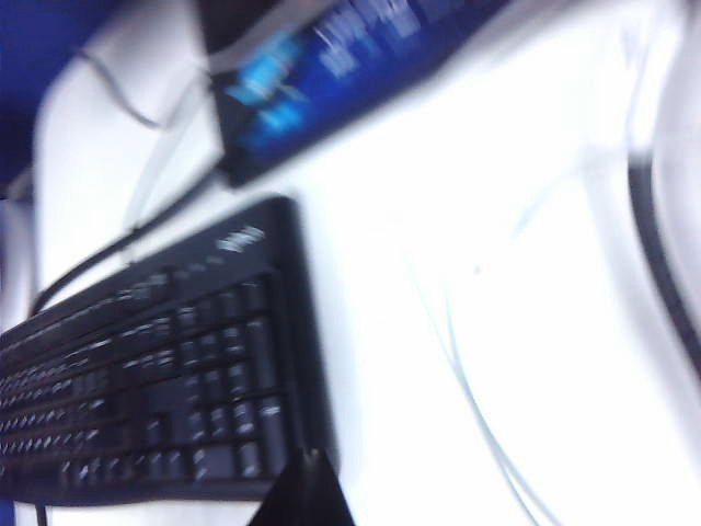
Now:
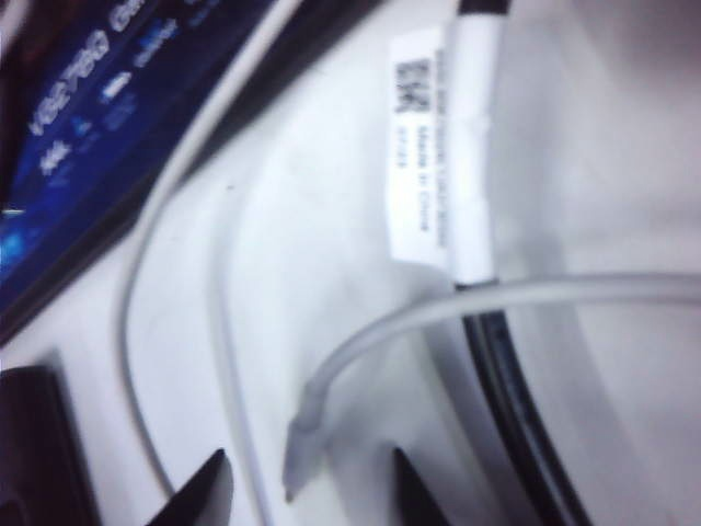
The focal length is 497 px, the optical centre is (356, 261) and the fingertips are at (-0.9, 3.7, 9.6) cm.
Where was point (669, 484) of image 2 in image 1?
out of view
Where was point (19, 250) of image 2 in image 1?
[296, 121]
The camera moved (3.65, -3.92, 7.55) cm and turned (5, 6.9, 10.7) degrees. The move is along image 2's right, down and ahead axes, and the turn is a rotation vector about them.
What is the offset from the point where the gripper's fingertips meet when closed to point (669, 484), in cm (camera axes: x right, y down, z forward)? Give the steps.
Same point in image 1: out of view, so can't triangulate
Depth by eye: about 7.7 cm
Right of the camera = (x - centre x) * depth / focal length = (669 - 356) * 7.7 / 497 = 4.8 cm
Down from the camera = (y - centre y) * depth / focal length = (484 - 261) * 7.7 / 497 = 3.5 cm
Offset = (right, down, depth) - fingertips = (4.8, 3.5, 7.7) - (-0.9, 3.7, 9.6) = (5.7, -0.2, -1.9) cm
If I closed now, would that point be between the fingertips? no
